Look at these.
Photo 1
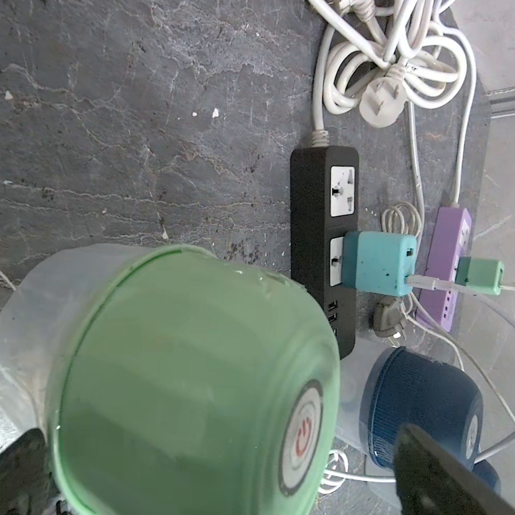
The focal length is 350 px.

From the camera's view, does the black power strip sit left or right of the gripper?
Right

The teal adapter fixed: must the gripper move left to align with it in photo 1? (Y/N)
N

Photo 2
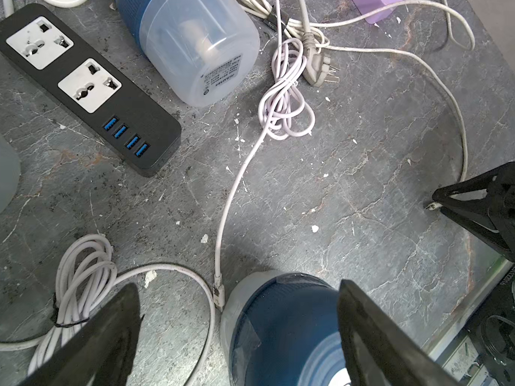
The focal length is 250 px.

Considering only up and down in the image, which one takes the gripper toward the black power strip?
Up

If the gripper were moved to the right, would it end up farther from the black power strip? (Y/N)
Y

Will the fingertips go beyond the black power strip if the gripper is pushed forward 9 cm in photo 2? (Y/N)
N

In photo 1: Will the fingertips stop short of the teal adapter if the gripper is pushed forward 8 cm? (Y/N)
Y

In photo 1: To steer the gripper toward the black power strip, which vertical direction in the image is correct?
Up

